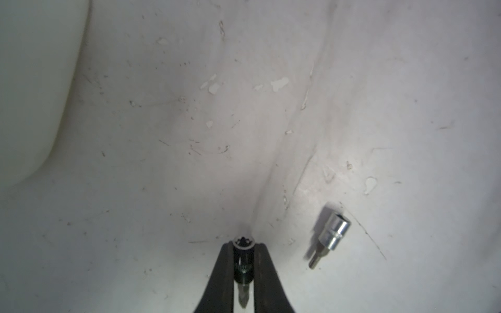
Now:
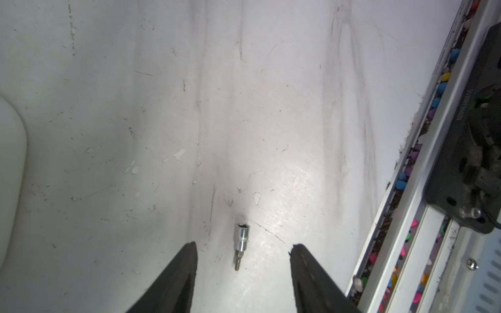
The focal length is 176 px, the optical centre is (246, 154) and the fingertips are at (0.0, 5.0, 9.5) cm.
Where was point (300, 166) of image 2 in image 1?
[457, 162]
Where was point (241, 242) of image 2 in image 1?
[332, 236]
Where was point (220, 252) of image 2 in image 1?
[294, 236]
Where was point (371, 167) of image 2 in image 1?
out of view
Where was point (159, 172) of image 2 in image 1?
[244, 102]
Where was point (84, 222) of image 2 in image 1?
[139, 137]
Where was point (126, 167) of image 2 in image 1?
[203, 81]
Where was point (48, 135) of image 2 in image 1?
[116, 5]
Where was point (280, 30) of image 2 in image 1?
out of view
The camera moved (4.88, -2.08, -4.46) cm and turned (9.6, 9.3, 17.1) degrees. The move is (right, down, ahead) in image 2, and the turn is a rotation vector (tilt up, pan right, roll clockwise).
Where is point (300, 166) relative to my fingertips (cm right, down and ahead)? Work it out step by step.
In image 1: (457, 162)
Lens distortion: small
With the camera's turn undone = (457, 162) rotated by (-9.6, -9.3, -17.1) degrees = (396, 139)
Shift in x = 396 - 300 = 96 px
Pixels from centre = 396 - 246 = 150 px
Depth = (focal length · move right - pixels from centre · move ahead) / shift = (176 · 4.88 - 150 · (-4.46)) / 96 = (858.88 - (-669)) / 96 = 1527.88 / 96 = 15.9 cm
Right of the camera = (x - centre x) · depth / focal length = (300 - 246) · 15.9 / 176 = 4.9 cm
Down from the camera = (y - centre y) · depth / focal length = (166 - 154) · 15.9 / 176 = 1.1 cm
From the fingertips = (right, down, depth) - fingertips = (4.9, 1.1, 15.9) - (0.0, 5.0, 9.5) = (4.9, -3.9, 6.4) cm
If I closed now, would that point be between the fingertips? no
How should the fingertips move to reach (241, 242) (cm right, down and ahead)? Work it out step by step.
In image 1: (332, 236)
Lens distortion: small
With the camera's turn undone = (332, 236) rotated by (-9.6, -9.3, -17.1) degrees = (329, 241)
Shift in x = 329 - 241 = 88 px
Pixels from centre = 329 - 246 = 83 px
Depth = (focal length · move right - pixels from centre · move ahead) / shift = (176 · 4.88 - 83 · (-4.46)) / 88 = (858.88 - (-370.18)) / 88 = 1229.06 / 88 = 14.0 cm
Right of the camera ≈ -0.4 cm
Down from the camera ≈ 6.5 cm
From the fingertips = (right, down, depth) - fingertips = (-0.4, 6.5, 14.0) - (0.0, 5.0, 9.5) = (-0.4, 1.5, 4.5) cm
If I closed now, would that point be between the fingertips? no
